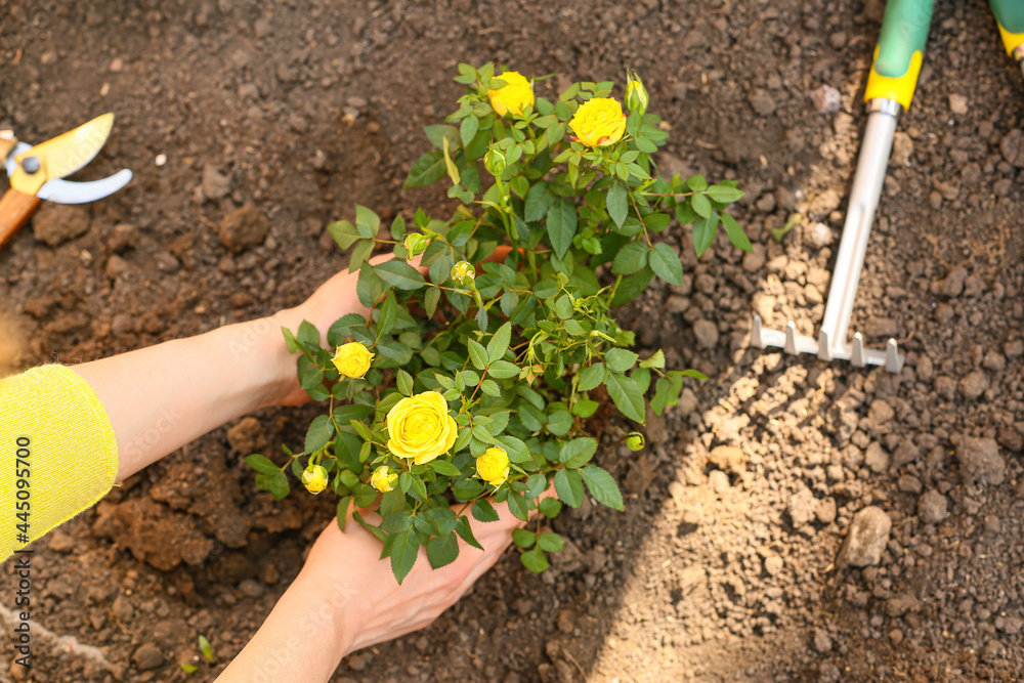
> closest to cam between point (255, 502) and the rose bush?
the rose bush
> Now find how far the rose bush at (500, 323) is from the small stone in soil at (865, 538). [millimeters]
281 mm
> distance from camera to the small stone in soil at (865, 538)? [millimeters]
629 mm
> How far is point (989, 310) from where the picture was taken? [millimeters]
652 mm
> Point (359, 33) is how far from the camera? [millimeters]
715 mm
